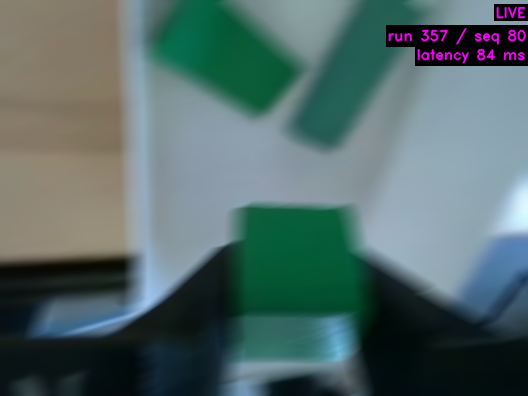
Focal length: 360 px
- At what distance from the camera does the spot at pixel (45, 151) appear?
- Approx. 16.9 cm.
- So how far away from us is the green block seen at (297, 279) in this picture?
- Approx. 8.0 cm.
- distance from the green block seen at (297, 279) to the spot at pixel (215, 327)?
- Approx. 2.4 cm.
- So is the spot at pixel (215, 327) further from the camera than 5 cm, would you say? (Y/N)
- Y.
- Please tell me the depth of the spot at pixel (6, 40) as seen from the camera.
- Approx. 13.8 cm.
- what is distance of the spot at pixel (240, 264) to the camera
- Approx. 8.2 cm.
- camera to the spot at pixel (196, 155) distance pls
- Approx. 18.5 cm.
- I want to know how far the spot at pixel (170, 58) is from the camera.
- Approx. 14.5 cm.
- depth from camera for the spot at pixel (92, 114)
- Approx. 16.5 cm.
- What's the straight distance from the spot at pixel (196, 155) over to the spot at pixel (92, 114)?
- Approx. 5.2 cm.
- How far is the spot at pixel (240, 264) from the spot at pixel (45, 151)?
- Approx. 13.8 cm.
